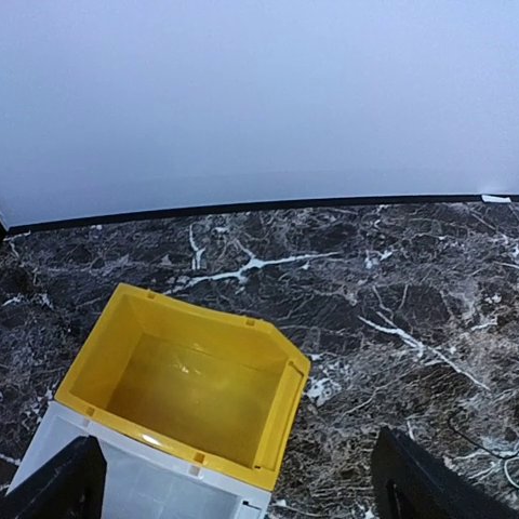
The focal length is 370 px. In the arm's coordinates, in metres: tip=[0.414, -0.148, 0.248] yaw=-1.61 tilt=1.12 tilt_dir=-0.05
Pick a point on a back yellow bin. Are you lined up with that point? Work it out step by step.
Back yellow bin: at (186, 387)
Spot straight below the gripper: (239, 497)
Offset right in the picture ≈ -0.048 m
Offset up in the picture ≈ 0.107 m
Picture right, in the arm's axes = (cos(yaw), sin(yaw)) = (cos(-1.61), sin(-1.61)) = (-0.039, -0.999)
Picture up, in the arm's axes = (-sin(yaw), cos(yaw)) = (0.999, -0.039)
Move = offset right · picture right + offset up · picture up = -0.048 · (-0.039, -0.999) + 0.107 · (0.999, -0.039) = (0.109, 0.044) m
New position = tip + move = (0.414, -0.148) + (0.109, 0.044) = (0.523, -0.104) m
Length of the move = √(0.109² + 0.044²) = 0.118 m
Lined up (within 0.02 m)? 0.118 ≥ 0.02, so no
